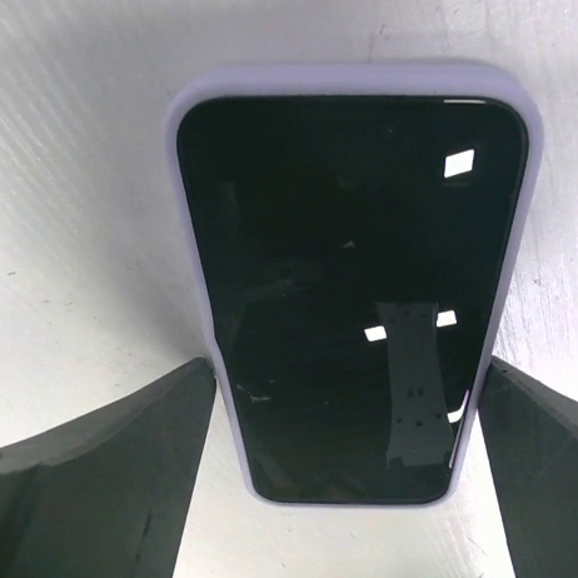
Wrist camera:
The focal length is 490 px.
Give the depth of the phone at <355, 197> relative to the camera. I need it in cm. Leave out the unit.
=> 10.2
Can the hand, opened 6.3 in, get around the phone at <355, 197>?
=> Yep.
